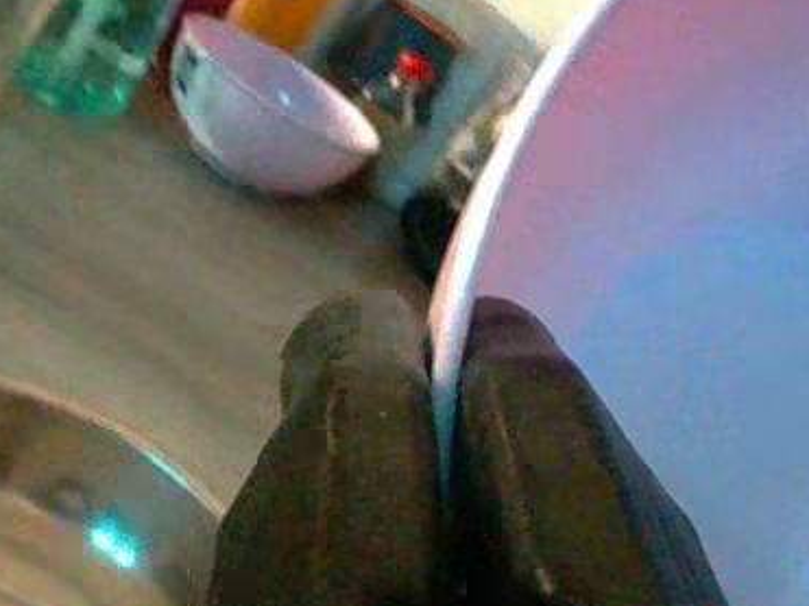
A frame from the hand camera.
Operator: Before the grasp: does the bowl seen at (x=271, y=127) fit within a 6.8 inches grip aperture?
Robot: yes
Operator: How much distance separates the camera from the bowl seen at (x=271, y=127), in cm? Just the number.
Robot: 49.1
